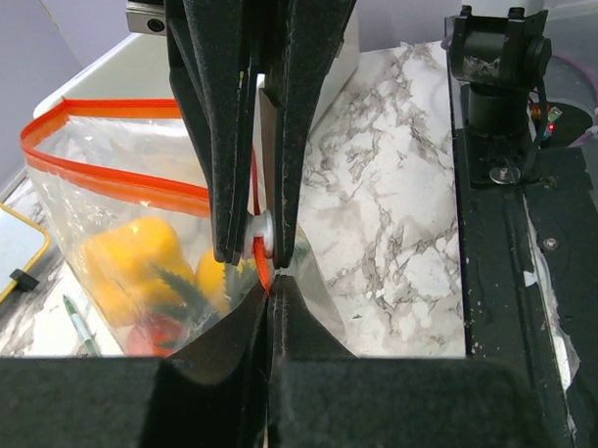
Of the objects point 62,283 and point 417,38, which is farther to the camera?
point 417,38

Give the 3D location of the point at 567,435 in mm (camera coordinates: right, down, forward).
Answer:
(184, 145, 287)

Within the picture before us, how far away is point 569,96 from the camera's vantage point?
1.709 ft

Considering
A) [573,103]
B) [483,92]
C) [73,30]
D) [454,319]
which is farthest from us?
[73,30]

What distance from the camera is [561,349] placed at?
32.4 cm

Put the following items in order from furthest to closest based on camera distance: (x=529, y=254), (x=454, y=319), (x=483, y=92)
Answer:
(x=483, y=92)
(x=529, y=254)
(x=454, y=319)

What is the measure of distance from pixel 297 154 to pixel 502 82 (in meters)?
0.389

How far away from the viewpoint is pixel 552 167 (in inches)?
17.72

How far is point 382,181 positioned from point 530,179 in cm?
15.6

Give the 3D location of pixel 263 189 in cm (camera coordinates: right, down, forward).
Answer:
(-1.1, -1.0, 12.9)

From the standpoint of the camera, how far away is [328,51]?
110 mm

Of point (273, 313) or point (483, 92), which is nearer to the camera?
point (273, 313)

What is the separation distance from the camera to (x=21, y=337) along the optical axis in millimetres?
474

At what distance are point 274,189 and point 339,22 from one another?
4.6cm

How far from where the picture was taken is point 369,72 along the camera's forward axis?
68.0cm

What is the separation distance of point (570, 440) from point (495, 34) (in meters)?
0.347

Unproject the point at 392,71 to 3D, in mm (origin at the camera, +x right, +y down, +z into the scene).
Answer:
(146, -237, 665)

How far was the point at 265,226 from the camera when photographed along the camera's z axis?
124 millimetres

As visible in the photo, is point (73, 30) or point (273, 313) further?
point (73, 30)

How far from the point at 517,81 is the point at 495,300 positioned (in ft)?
0.720

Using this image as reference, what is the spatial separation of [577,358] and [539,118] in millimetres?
295

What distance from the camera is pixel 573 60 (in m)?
0.569

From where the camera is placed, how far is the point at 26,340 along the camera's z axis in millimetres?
469
